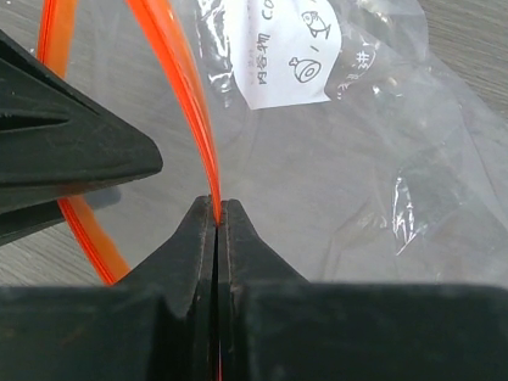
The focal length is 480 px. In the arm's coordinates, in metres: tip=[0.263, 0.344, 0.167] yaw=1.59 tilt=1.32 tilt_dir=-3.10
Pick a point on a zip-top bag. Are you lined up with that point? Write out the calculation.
Zip-top bag: at (390, 146)
Going straight down, the gripper lands at: (243, 291)
Offset right in the image ≈ 0.097 m
Offset up in the image ≈ 0.087 m
Image right, in the arm's axes = (cos(yaw), sin(yaw)) = (cos(1.59), sin(1.59)) = (-0.019, 1.000)
Image up, in the arm's axes = (-sin(yaw), cos(yaw)) = (-1.000, -0.019)
Move = offset right × image right + offset up × image up = 0.097 × (-0.019, 1.000) + 0.087 × (-1.000, -0.019) = (-0.089, 0.095) m
Goal = tip + move = (0.263, 0.344) + (-0.089, 0.095) = (0.174, 0.439) m
Length of the move = √((-0.089)² + 0.095²) = 0.130 m
Lined up (within 0.02 m)? 0.130 ≥ 0.02, so no
